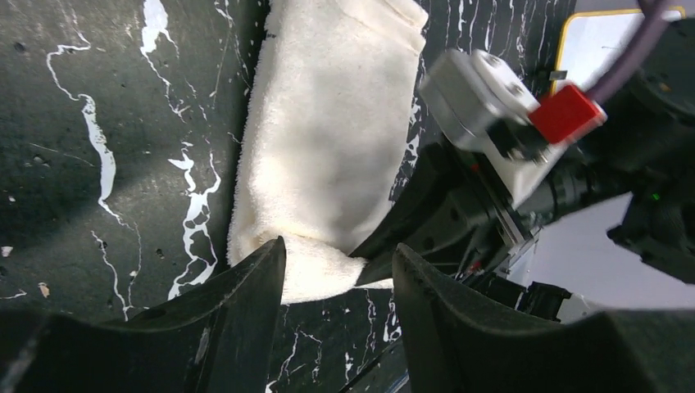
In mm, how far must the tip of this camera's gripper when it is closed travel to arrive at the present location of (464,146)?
70

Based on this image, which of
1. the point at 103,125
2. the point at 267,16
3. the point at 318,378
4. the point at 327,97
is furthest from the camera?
the point at 318,378

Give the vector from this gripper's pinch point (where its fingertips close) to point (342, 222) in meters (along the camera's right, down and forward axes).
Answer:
(0.003, -0.001, 0.125)

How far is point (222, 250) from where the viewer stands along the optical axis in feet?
0.735

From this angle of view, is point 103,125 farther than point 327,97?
No

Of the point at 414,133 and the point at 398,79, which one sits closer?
the point at 398,79

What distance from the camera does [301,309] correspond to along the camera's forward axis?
29.3cm

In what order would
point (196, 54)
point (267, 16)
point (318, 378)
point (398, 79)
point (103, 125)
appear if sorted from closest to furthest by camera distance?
point (103, 125) → point (196, 54) → point (267, 16) → point (398, 79) → point (318, 378)

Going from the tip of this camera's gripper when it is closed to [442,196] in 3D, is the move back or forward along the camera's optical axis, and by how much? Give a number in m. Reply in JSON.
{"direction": "forward", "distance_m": 0.066}

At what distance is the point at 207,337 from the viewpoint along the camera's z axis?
6.6 centimetres

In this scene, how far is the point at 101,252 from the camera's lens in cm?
17.4

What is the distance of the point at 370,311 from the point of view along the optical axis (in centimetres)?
37.5

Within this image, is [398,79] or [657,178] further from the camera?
[398,79]

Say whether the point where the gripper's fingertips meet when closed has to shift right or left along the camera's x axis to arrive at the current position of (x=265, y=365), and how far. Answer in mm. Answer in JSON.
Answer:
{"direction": "left", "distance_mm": 22}

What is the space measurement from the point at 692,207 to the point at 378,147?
19.6cm

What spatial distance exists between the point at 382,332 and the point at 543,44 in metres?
0.499

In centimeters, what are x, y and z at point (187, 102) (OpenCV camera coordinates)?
(-8.1, -5.1, 18.5)

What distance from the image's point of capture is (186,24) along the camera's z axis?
0.575ft

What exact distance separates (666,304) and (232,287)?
91.5cm

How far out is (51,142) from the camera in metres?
0.149

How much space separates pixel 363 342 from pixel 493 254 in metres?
0.205

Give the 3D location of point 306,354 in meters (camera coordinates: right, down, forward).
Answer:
(-0.031, 0.138, 0.313)

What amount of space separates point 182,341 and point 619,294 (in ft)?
3.085

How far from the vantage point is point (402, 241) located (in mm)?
243

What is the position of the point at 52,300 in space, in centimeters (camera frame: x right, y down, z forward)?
(-13.5, 4.7, 16.4)

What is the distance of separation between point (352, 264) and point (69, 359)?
220 millimetres

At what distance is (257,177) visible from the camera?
211 mm
